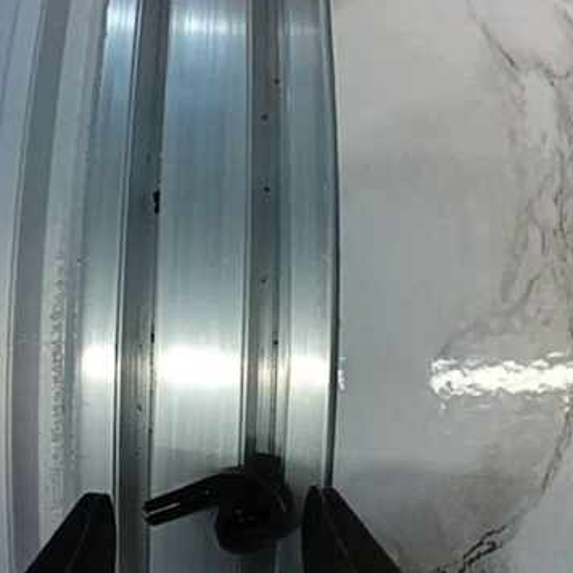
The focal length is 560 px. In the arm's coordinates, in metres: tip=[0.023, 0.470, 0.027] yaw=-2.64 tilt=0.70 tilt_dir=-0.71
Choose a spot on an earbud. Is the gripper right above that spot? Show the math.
Earbud: at (227, 507)
Going straight down, the gripper lands at: (228, 501)
Offset right in the image ≈ 0.000 m
Offset up in the image ≈ -0.002 m
Image right, in the arm's axes = (cos(yaw), sin(yaw)) = (cos(-2.64), sin(-2.64)) = (-0.877, -0.481)
Image up, in the arm's axes = (-sin(yaw), cos(yaw)) = (0.481, -0.877)
Move = offset right × image right + offset up × image up = 0.000 × (-0.877, -0.481) + (-0.002) × (0.481, -0.877) = (-0.001, 0.002) m
Goal = tip + move = (0.023, 0.470) + (-0.001, 0.002) = (0.022, 0.472) m
Distance to move = √((-0.001)² + 0.002²) = 0.002 m
Lined up (within 0.02 m)? 0.002 < 0.02, so yes
